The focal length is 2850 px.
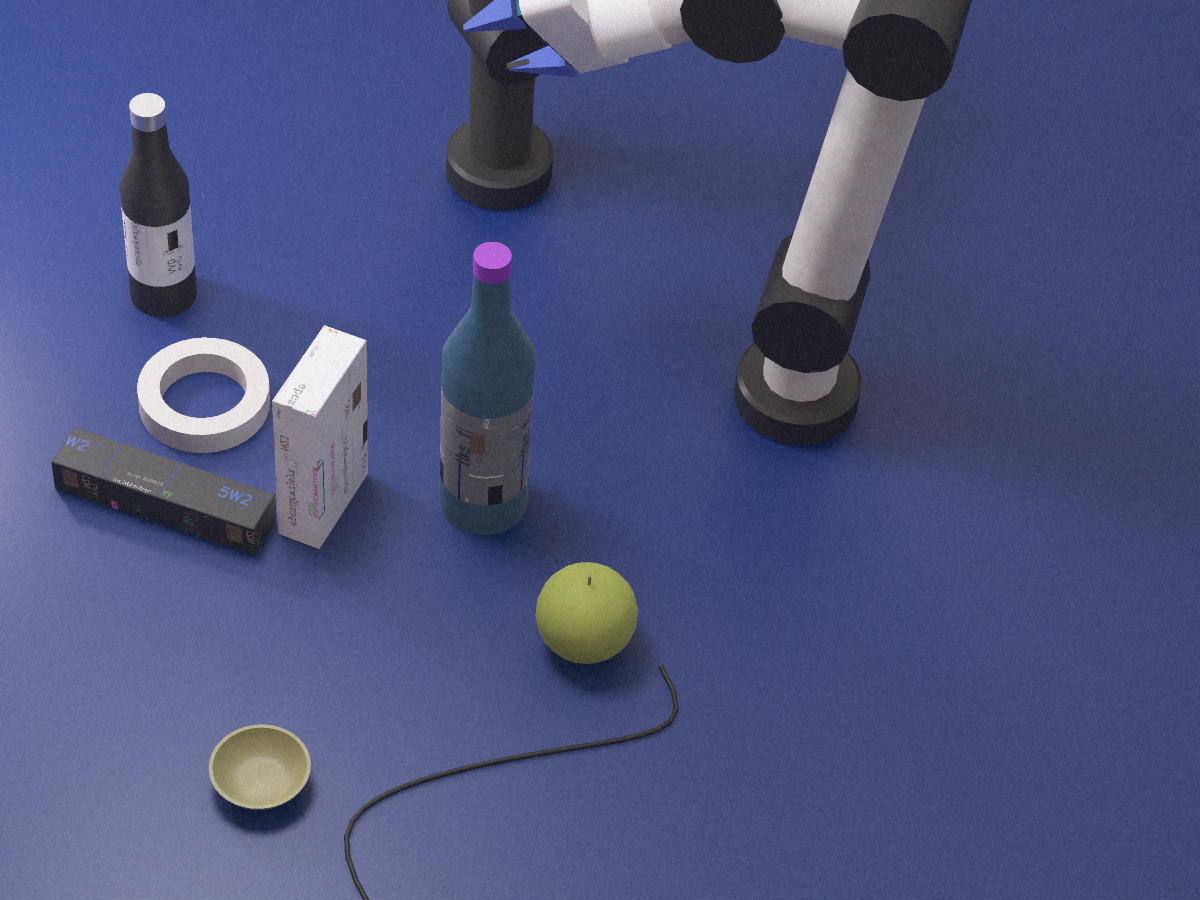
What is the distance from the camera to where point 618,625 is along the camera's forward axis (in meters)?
2.305

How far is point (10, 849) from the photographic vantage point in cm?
220.4

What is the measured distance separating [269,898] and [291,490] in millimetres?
360

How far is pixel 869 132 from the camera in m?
2.256

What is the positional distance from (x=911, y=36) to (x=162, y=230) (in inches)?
28.22

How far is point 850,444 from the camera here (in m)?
2.524

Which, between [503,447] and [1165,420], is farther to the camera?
[1165,420]

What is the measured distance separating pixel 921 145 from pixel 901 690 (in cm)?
66.2

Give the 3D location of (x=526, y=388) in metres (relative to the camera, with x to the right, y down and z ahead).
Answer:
(-0.060, -0.050, 2.317)

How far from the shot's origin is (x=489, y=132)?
2.645 meters

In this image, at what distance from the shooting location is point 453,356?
229.7 cm

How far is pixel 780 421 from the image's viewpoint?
2497 mm

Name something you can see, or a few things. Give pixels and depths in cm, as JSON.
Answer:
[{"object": "bowl", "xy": [259, 767], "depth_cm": 226.1}]

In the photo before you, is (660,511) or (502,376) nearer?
(502,376)

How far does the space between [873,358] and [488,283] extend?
0.495 metres

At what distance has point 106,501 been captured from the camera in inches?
95.52

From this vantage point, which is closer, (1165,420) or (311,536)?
(311,536)

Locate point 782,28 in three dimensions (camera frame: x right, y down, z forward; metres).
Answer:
(0.143, -0.331, 2.239)
